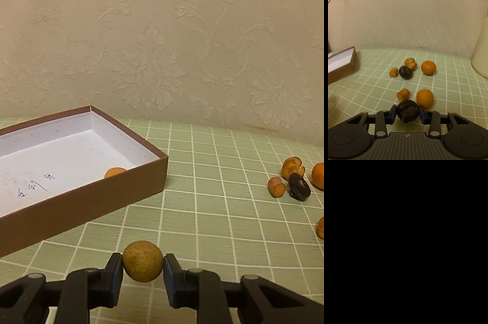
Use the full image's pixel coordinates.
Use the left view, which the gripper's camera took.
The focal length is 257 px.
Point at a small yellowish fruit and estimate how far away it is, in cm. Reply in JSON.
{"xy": [143, 261], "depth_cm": 14.2}
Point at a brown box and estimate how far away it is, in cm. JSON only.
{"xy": [40, 220], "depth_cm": 22.6}
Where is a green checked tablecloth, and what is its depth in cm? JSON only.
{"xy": [219, 179], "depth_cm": 33.8}
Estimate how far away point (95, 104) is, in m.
0.488
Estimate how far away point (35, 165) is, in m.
0.343
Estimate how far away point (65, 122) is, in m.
0.401
